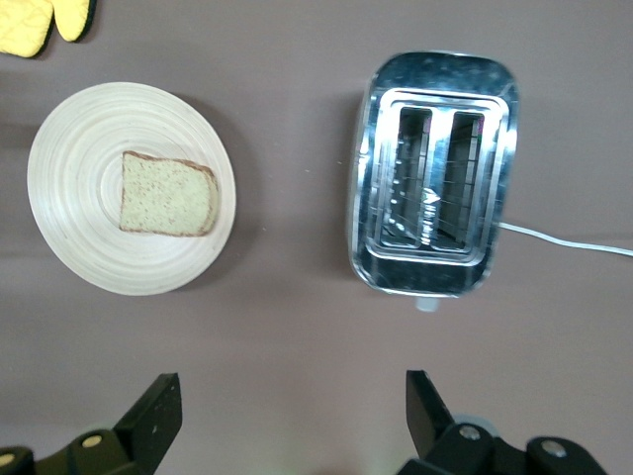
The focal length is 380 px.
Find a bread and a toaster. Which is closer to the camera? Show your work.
Bread: at (168, 193), depth ~ 54.7 cm
Toaster: at (434, 174), depth ~ 38.8 cm
Depths: 38.8 < 54.7
Closer to the camera: toaster
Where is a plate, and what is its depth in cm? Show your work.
Pixel: (79, 228)
Edges: (131, 83), (131, 295)
Size in pixels = 295 - 83 = 212 px
Physical size ~ 30.3 cm
Distance from the camera = focal length * physical size / size in pixels = 380 * 30.3 / 212 = 54.3 cm
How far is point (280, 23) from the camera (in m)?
0.53
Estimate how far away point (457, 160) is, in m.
0.44
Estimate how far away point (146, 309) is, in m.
0.61
